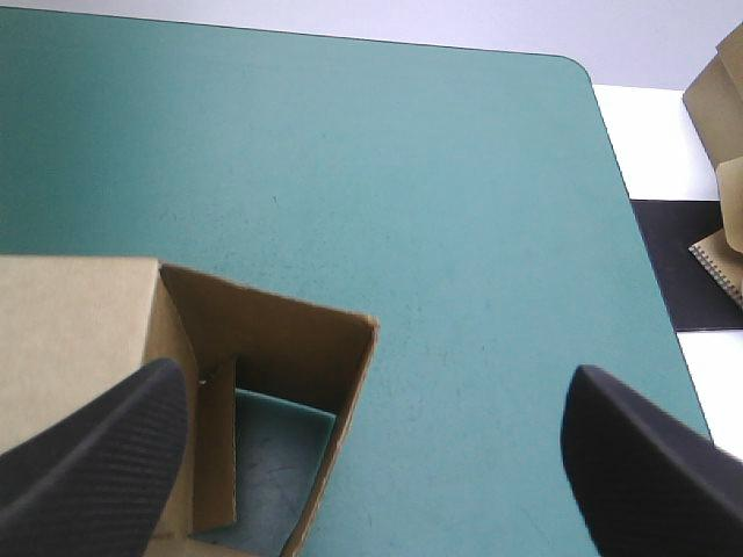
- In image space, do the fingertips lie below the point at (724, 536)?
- no
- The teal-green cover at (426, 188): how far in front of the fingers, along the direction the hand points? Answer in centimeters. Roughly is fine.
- approximately 43 cm
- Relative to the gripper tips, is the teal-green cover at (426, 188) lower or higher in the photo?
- higher
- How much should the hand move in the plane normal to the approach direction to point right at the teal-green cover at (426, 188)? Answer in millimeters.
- right: 52 mm, down: 64 mm
